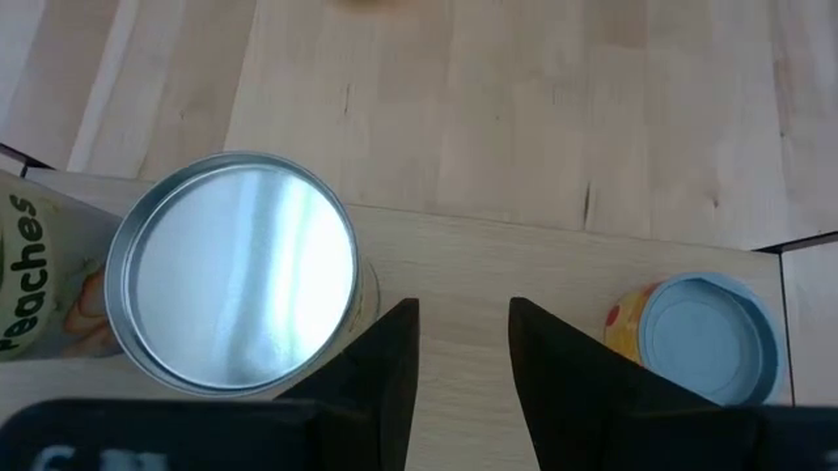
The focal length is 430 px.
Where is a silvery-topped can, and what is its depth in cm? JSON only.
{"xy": [236, 288], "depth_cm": 11.6}
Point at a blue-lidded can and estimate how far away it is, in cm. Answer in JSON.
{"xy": [702, 336], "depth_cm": 19.0}
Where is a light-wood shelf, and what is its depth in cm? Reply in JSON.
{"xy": [457, 274], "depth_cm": 21.7}
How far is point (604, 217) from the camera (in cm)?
27.4
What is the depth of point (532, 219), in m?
0.272
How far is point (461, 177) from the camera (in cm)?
27.6
